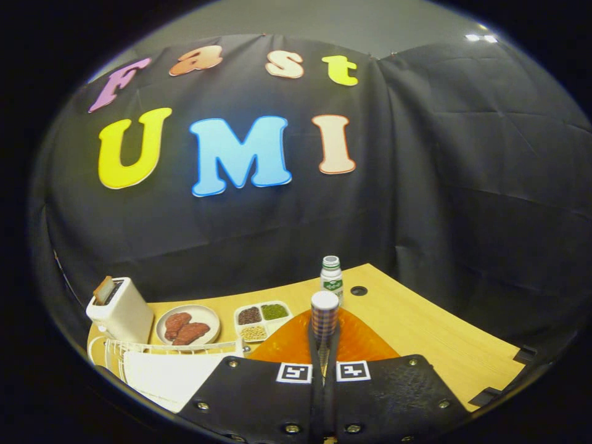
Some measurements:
3D distance between the surface at (429, 340) and the wooden table at pixel (437, 339): 0.021 m.
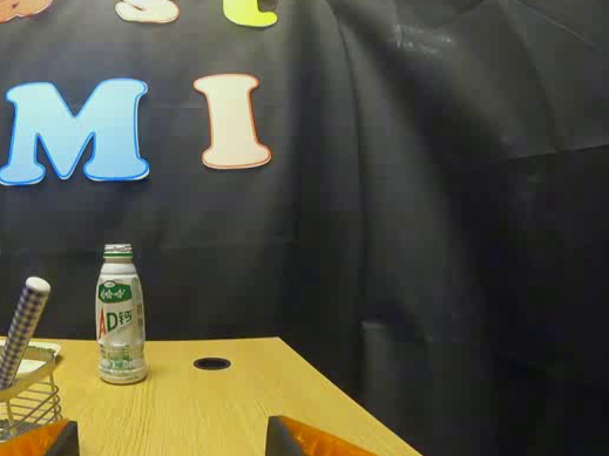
3D distance between the spoon at pixel (20, 334) and the white plastic bottle at pixel (122, 317): 0.268 m.
